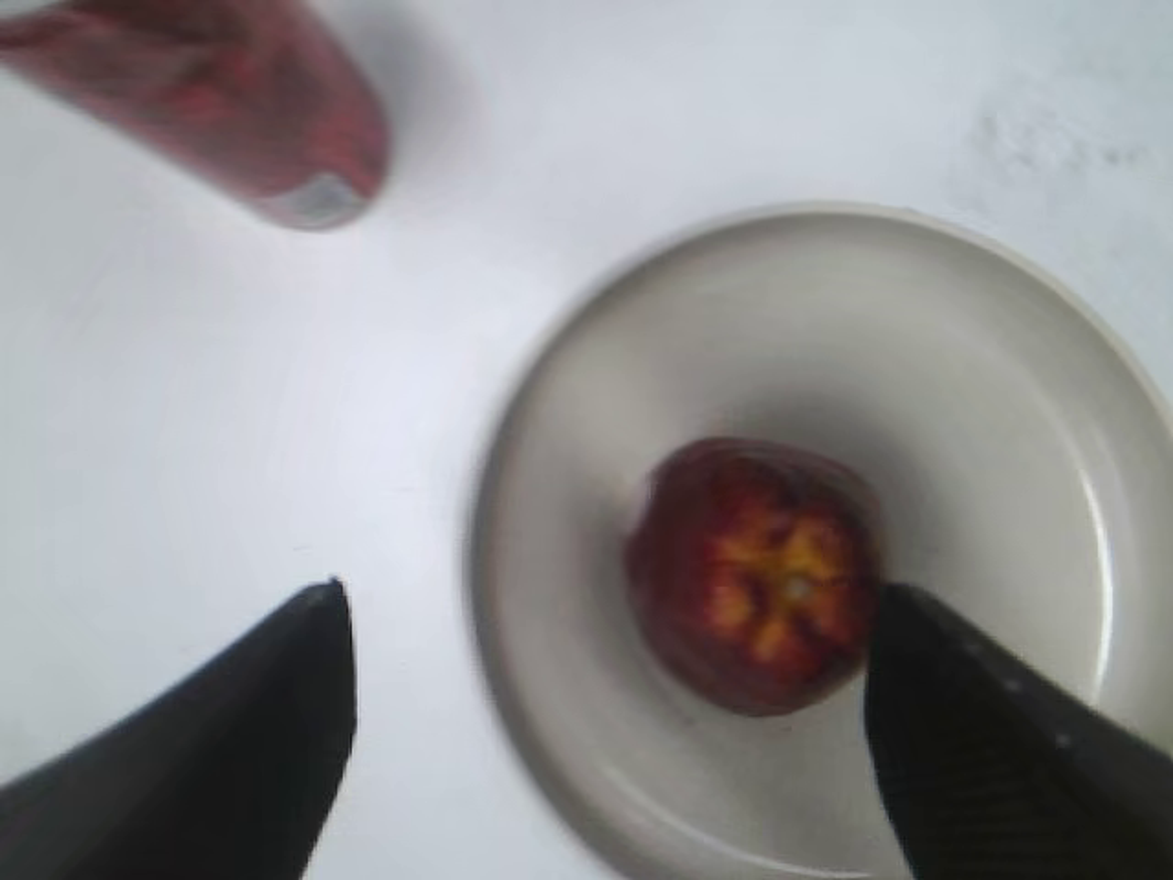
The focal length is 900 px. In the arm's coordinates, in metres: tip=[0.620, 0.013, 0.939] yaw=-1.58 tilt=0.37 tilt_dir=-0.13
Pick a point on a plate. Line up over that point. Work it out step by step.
Plate: pixel (882, 340)
Going straight down, the gripper lands at: (577, 524)
Gap right in the picture ~ 0.091 m
Gap up in the picture ~ 0.057 m
Picture right, in the arm's axes = (cos(yaw), sin(yaw)) = (cos(-1.58), sin(-1.58)) = (-0.009, -1.000)
Picture up, in the arm's axes = (-sin(yaw), cos(yaw)) = (1.000, -0.009)
Move = gap right * picture right + gap up * picture up = 0.091 * (-0.009, -1.000) + 0.057 * (1.000, -0.009) = (0.056, -0.092) m
Target = tip + move = (0.620, 0.013) + (0.056, -0.092) = (0.676, -0.079) m
Distance to move = sqrt(0.056**2 + (-0.092)**2) = 0.108 m
Lined up to begin with (within 0.02 m)? 0.108 >= 0.02, so no
